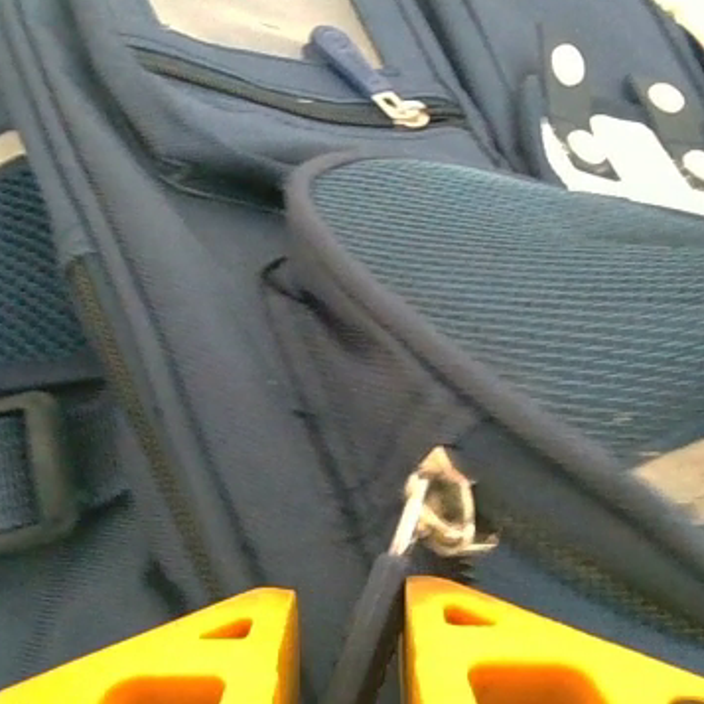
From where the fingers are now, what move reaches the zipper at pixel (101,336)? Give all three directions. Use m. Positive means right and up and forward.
-0.047, 0.005, 0.068
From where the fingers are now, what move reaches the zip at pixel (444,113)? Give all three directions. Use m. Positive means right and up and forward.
0.032, 0.030, 0.172
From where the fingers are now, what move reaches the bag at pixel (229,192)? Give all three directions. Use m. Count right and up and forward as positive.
-0.026, 0.023, 0.107
